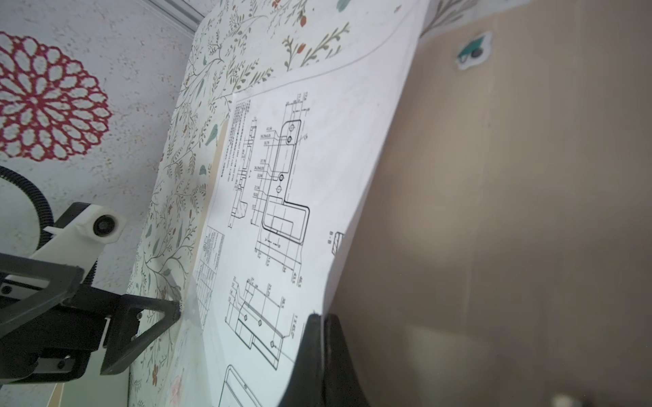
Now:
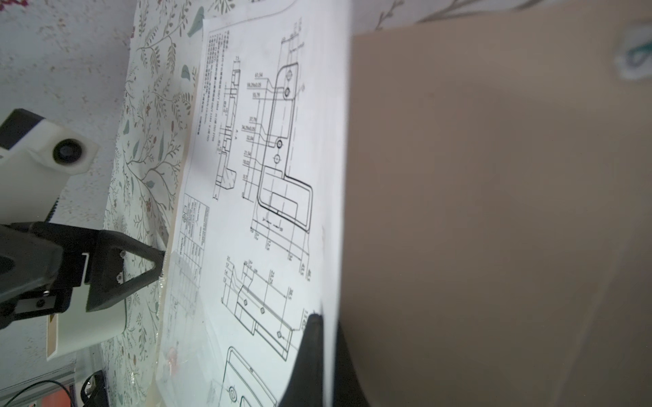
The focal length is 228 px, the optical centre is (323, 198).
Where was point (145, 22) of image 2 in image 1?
[173, 147]
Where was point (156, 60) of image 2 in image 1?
[180, 170]
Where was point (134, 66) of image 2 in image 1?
[160, 181]
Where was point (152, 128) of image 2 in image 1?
[173, 222]
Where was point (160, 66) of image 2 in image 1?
[182, 173]
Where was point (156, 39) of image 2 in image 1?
[181, 155]
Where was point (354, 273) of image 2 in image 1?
[345, 268]
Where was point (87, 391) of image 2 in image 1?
out of view
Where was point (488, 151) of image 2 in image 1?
[411, 141]
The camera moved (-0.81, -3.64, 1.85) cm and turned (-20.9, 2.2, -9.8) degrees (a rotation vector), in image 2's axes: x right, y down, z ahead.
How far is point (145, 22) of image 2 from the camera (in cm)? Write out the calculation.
Same point in image 1: (173, 147)
Lens distortion: small, but non-square pixels can throw off triangulation
Estimated depth: about 28.3 cm
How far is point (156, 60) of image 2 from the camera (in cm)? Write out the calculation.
Same point in image 1: (180, 170)
Lens distortion: small, but non-square pixels can throw off triangulation
Estimated depth: about 25.5 cm
